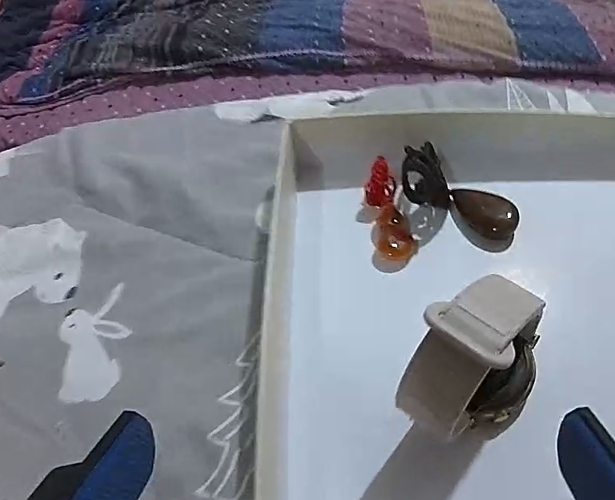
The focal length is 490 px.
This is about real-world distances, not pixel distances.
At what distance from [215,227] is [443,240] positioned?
11.6cm

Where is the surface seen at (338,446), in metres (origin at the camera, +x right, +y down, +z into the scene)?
(0.011, 0.073, 0.175)

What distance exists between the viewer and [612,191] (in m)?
0.243

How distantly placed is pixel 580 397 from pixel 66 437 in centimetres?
21.9

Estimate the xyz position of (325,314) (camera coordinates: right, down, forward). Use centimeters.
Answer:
(0.8, 2.8, 21.4)

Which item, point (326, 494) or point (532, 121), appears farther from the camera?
point (532, 121)

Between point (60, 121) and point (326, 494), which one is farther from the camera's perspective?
point (60, 121)

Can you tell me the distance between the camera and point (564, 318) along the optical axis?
19.6 cm

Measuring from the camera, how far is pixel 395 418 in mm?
179

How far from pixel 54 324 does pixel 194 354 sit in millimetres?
84

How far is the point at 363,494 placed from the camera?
0.162 metres

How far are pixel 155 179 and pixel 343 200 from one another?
0.376 feet

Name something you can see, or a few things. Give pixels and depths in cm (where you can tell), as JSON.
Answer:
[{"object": "brown teardrop pendant", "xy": [485, 219], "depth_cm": 22.8}, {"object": "white tray", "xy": [277, 328]}, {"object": "beige-strapped watch", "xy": [474, 364], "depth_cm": 12.3}]

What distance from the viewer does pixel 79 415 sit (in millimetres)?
194

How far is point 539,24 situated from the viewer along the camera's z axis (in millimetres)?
815

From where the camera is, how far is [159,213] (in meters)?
0.269

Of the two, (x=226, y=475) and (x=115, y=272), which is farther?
(x=115, y=272)

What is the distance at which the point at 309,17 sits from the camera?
3.024ft
